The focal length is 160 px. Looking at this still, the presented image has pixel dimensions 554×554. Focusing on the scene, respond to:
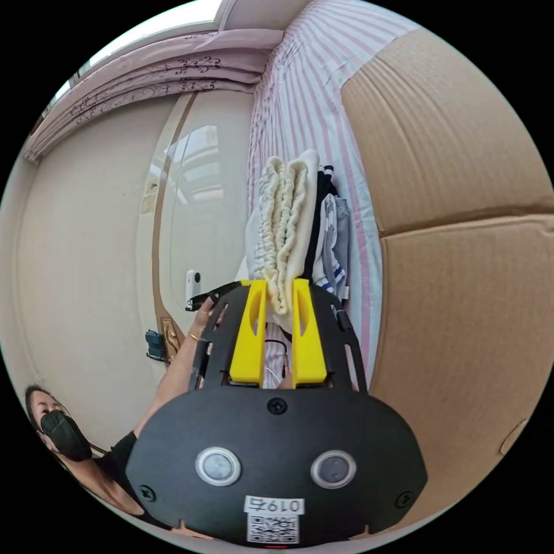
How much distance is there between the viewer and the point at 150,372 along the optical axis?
0.834 metres

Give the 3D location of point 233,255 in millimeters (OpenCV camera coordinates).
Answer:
(-238, -148, 834)

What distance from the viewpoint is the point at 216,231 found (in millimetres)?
827

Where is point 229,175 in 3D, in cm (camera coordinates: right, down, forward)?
(-28.7, -64.0, 81.7)

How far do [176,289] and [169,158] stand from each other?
871 millimetres

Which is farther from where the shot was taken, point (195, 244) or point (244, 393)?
point (195, 244)

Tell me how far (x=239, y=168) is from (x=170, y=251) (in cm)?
63.3

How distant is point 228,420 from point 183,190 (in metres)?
1.097

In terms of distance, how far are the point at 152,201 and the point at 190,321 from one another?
779mm

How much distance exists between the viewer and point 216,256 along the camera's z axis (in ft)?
2.750

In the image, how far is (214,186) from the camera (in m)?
0.808

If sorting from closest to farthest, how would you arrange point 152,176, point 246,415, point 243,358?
point 246,415
point 243,358
point 152,176

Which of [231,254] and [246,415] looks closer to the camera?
[246,415]

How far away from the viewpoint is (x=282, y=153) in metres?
0.407

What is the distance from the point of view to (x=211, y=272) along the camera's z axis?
0.829 m

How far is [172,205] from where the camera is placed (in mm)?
776

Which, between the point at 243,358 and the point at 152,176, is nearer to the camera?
the point at 243,358

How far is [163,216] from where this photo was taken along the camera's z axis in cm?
77.0

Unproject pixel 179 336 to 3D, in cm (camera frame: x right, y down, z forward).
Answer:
(-58.9, 31.3, 82.9)

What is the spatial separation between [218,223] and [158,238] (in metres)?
0.376

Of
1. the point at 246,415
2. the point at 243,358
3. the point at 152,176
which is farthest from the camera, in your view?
the point at 152,176

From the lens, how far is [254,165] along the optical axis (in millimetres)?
649
